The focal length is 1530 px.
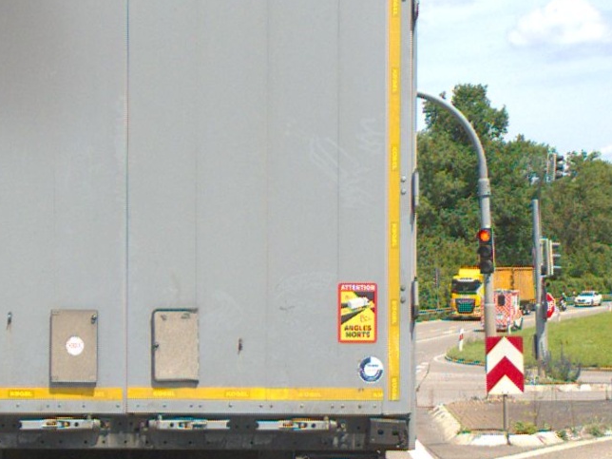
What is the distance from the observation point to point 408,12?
6732 millimetres

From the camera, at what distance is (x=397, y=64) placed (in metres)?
6.71

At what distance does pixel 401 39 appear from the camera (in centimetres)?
673

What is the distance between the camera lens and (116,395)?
6618 millimetres

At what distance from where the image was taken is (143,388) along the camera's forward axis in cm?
660

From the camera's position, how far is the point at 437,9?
6.66 meters

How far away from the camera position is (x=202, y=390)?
6605 millimetres
